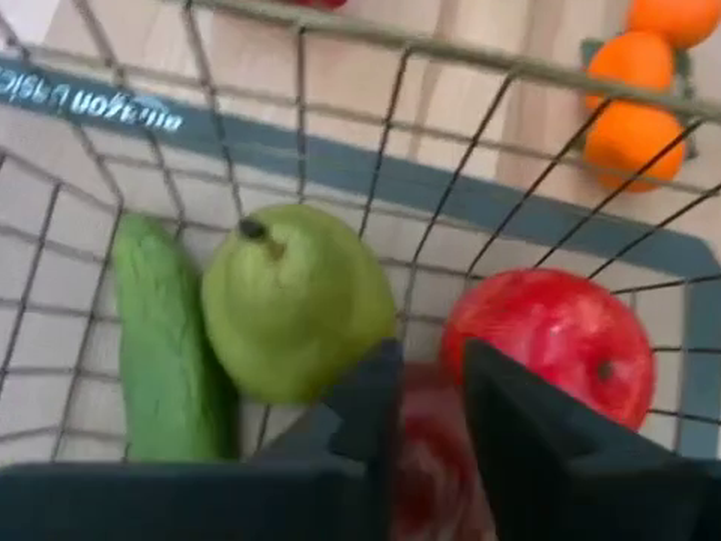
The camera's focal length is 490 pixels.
Estimate how far the point at (111, 415) lies from the point at (215, 448) in the physical scene. (Unit: centimeters) A rough figure will do. Spell it out. six centimetres
At what distance from the camera does the point at (286, 238) appear (centimeters)? A rough figure will do. Spell it out. fourteen centimetres
How far is the point at (27, 316) away from the point at (286, 238) (centimeters)? A rough figure will do. Spell it out. fifteen centimetres
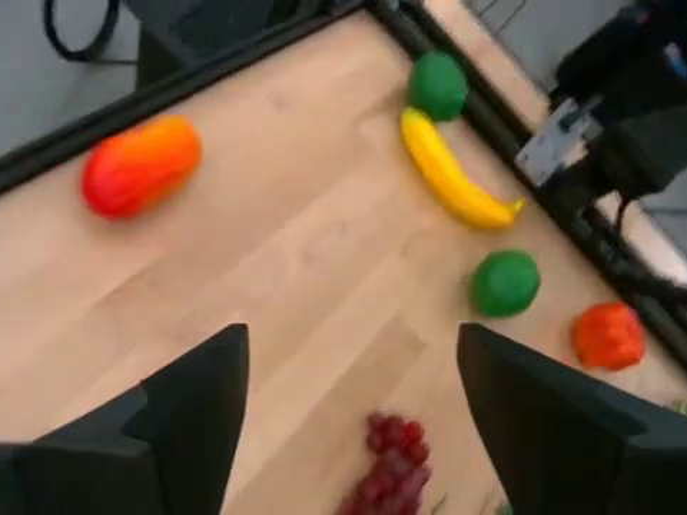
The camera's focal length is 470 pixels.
Estimate how far the point at (199, 339) lies from the point at (405, 245) in the physical scene. (Unit: centimeters) A rough figure will do. Spell it out. twenty-four centimetres
At what distance from the camera does the point at (199, 339) appear (centimeters)? A rough figure will do. Spell it out. thirty-eight centimetres
How far is the point at (596, 388) away from the point at (391, 156) (centimeters)? A rough figure will do. Spell it out. forty-nine centimetres
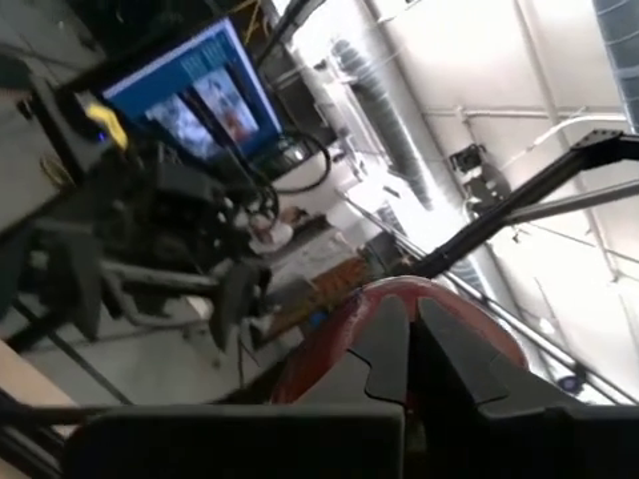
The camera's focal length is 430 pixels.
Estimate how far the point at (562, 139) lies from the point at (615, 64) in the physical scene. (Unit: centimeters) A rough figure will do. Spell it out. one hundred twenty-six centimetres
At what distance from the camera does the point at (562, 139) appear (centimeters)? A rough figure will do. Spell it out. two hundred sixty-seven centimetres
How far is the point at (582, 115) away from the point at (1, 29) (centimeters)? A rough figure will do. Spell it out. four hundred eighty-three centimetres
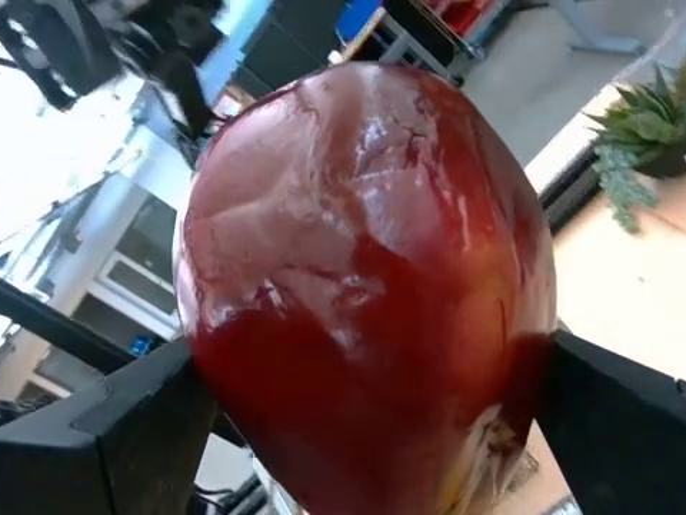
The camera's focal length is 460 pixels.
Estimate how far the point at (558, 156) lies from the point at (97, 209) in the physical scene. (Unit: centimeters) A rough figure will do. Spell it out. four hundred thirty-nine centimetres
At what distance from the camera does the point at (97, 209) appear (centimeters)? A rough figure will do. Spell it out. four hundred twenty-one centimetres
How far is the point at (415, 375) away from the point at (392, 55) (centimeters)? A rough figure will do. Spell it out. four hundred fifteen centimetres
